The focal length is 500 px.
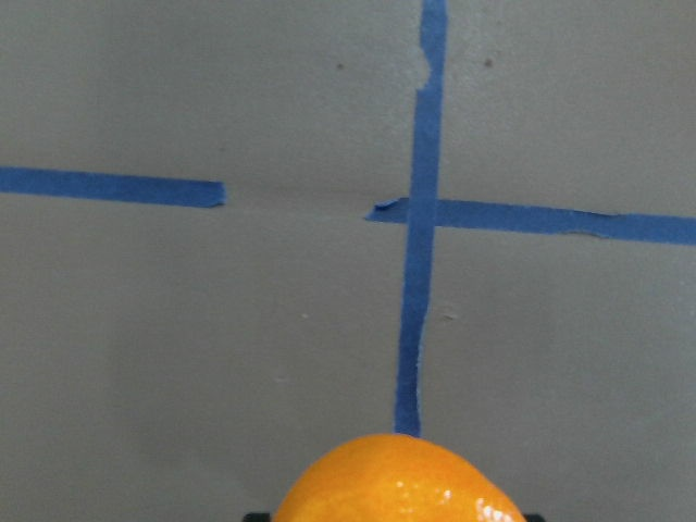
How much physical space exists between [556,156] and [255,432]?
150mm

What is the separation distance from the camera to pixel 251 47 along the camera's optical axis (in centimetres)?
19.1

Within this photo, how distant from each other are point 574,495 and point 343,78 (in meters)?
0.173

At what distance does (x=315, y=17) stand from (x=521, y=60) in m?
0.080

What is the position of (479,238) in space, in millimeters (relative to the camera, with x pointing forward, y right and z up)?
(184, 48, 7)

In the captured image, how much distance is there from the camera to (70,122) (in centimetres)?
19.0

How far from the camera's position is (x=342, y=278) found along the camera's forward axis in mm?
184

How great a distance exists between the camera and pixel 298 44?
19.1 centimetres

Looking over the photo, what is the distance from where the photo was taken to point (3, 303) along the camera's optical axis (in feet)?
0.606

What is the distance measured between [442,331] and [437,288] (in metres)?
0.015

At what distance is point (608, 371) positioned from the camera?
180 mm

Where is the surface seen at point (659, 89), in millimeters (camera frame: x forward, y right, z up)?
(188, 117, 64)

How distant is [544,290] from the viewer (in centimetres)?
18.2

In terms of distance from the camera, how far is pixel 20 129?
190 millimetres

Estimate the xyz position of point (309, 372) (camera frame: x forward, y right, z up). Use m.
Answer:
(0.181, -0.014, -0.041)

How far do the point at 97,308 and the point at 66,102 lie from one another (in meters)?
0.079

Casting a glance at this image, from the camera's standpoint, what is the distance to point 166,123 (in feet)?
0.621

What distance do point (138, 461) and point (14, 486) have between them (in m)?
0.046
